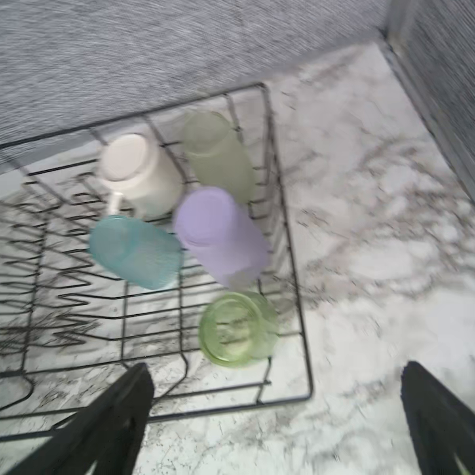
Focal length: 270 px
If the pale green textured tumbler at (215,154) and the white mug are sorted by x with reverse=False, which ends up last, the pale green textured tumbler or the white mug?
the pale green textured tumbler
To put a marker next to the white mug on the side farthest from the pale green textured tumbler, should it go on the right or left of the white mug in the photo?
left
